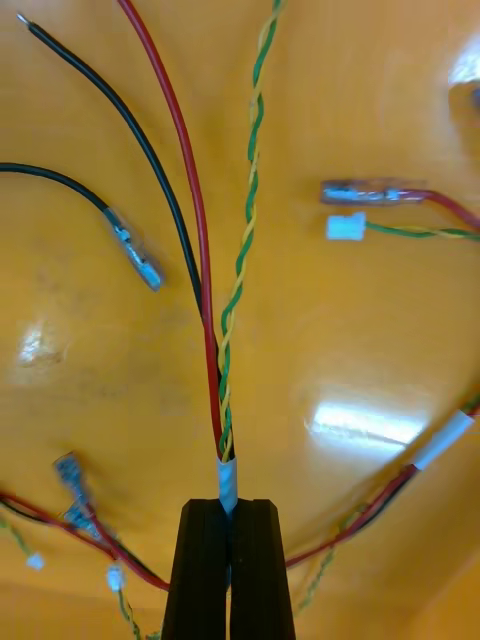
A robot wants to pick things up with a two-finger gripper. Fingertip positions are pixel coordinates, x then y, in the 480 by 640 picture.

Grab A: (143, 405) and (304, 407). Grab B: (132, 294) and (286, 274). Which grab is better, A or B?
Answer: A

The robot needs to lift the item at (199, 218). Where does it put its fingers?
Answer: [[125, 304], [270, 447]]

